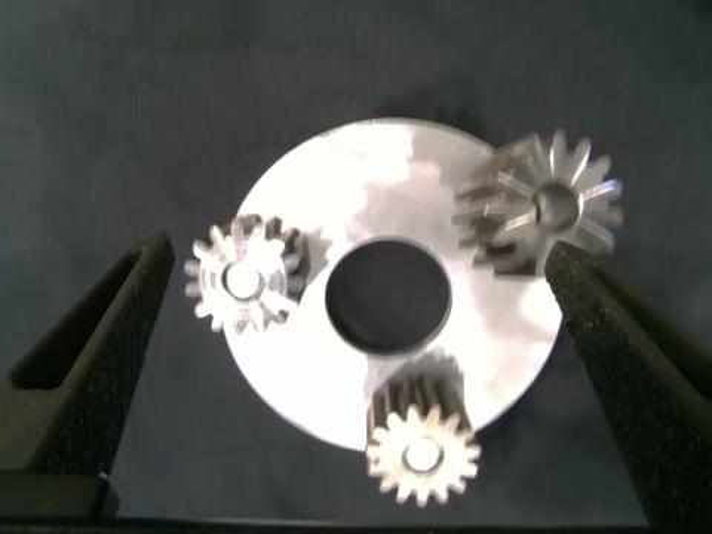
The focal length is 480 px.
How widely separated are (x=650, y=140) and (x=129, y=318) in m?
0.192

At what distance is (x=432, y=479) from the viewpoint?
7.20 inches

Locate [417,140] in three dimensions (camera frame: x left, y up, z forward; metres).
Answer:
(-0.022, 0.047, 0.179)

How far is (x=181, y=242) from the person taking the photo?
0.198 meters

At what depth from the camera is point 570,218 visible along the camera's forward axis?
0.470ft

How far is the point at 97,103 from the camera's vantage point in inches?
7.27

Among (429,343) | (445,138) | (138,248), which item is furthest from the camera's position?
(429,343)

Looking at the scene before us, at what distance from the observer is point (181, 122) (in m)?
0.186

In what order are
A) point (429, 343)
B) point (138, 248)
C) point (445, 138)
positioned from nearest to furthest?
1. point (138, 248)
2. point (445, 138)
3. point (429, 343)

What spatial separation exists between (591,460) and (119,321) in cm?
21.2

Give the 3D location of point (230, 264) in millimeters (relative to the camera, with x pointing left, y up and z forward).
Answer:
(43, 1, 161)

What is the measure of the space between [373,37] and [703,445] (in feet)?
0.525

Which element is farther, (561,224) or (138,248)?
(561,224)

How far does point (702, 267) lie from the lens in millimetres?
200

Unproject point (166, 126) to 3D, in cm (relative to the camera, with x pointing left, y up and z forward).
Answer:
(7.6, 5.6, 18.7)

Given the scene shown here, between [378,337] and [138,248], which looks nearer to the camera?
[138,248]

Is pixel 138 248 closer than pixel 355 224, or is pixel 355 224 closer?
pixel 138 248

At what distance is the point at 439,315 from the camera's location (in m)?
0.203

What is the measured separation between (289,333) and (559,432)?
0.126 m

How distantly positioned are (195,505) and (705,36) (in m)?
0.289

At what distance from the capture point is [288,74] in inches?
7.18

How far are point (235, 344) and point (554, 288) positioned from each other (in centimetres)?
12.9

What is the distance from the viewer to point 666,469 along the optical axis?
0.274ft
